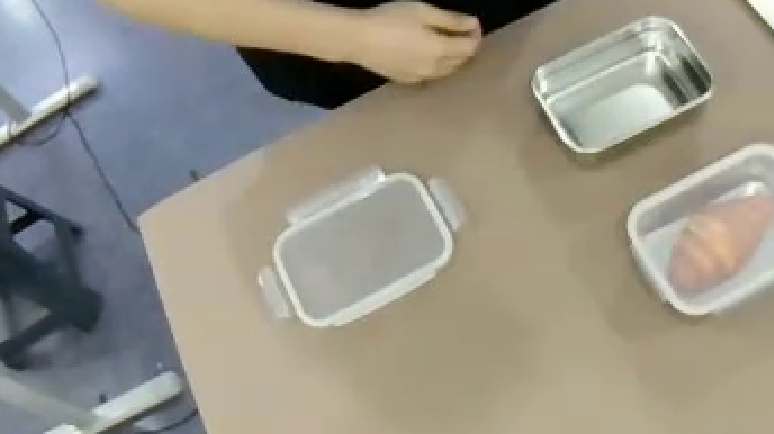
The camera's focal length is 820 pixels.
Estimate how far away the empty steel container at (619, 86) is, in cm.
93.8
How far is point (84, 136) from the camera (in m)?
2.178
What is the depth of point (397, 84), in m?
0.975
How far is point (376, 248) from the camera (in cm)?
89.0
